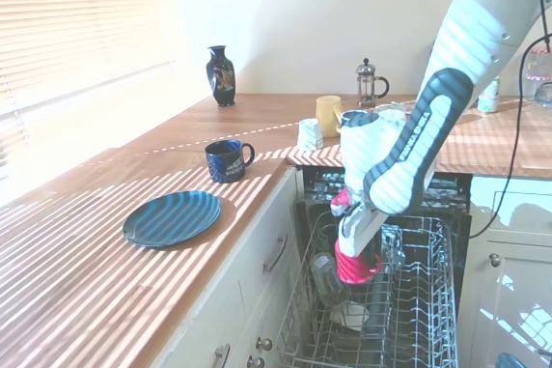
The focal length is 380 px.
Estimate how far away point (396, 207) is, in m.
0.611
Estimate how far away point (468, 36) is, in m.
0.526
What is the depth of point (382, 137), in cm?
68.9
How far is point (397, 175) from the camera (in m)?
0.592
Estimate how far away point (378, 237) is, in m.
0.825
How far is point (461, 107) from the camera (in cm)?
53.4
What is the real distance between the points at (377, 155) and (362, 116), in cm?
7.8
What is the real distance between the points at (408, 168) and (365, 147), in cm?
12.0
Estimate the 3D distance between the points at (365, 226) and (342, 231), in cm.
6.3
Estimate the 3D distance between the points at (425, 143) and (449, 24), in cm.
17.3
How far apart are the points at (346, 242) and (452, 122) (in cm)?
31.6
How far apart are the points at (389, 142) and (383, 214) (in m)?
0.194
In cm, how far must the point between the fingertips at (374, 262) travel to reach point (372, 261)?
1.6
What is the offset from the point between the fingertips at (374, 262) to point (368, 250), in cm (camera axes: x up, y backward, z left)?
3.3, 2.8, 1.9
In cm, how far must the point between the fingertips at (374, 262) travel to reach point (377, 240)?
6.3
